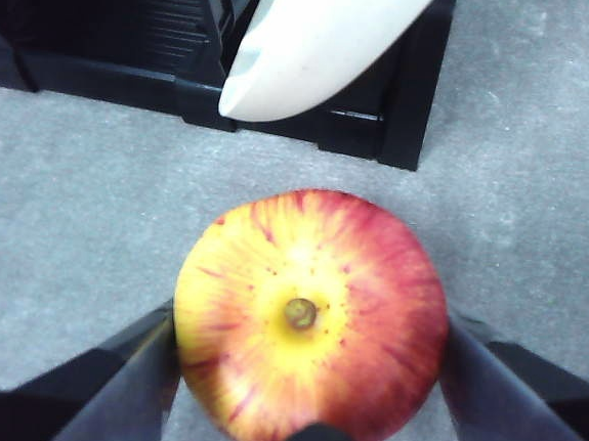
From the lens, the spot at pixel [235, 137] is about 0.203 m away.
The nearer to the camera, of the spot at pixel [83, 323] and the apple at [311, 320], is the apple at [311, 320].
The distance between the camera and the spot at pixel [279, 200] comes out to 0.115 m.
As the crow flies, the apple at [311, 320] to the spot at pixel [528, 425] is 0.046 m.
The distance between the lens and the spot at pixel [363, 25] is 0.099 m.
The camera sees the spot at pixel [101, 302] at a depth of 0.177 m.
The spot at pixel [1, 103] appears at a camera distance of 0.223 m.
